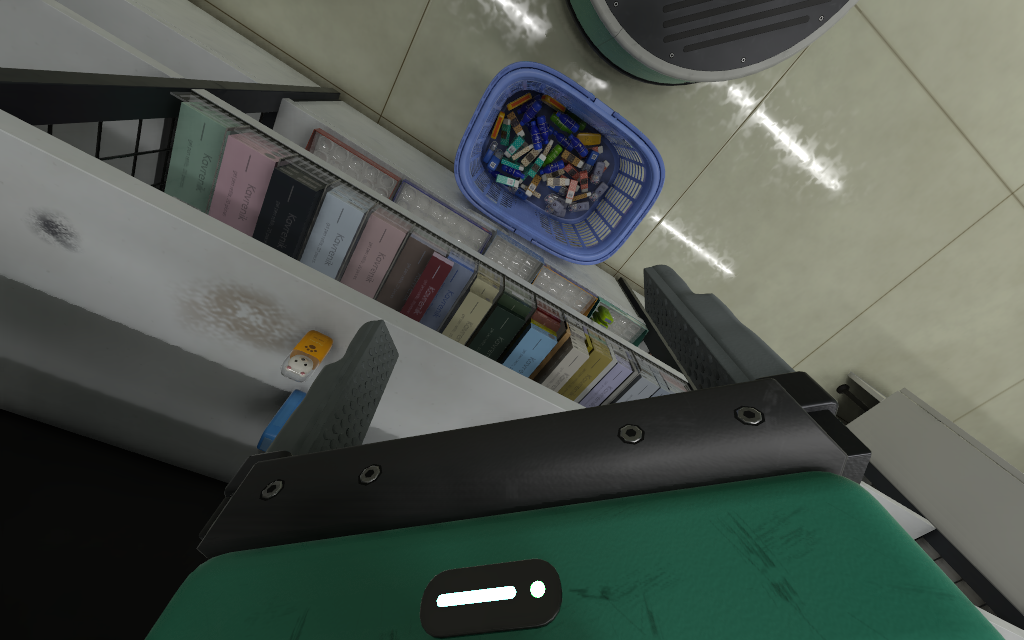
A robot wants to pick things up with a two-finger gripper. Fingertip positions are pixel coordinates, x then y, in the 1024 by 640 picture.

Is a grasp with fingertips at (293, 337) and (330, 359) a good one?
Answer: Yes

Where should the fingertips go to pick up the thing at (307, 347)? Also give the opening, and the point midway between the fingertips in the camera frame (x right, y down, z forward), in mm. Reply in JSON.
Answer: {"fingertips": [[296, 331], [326, 368]], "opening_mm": 45, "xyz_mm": [-183, 28, 347]}

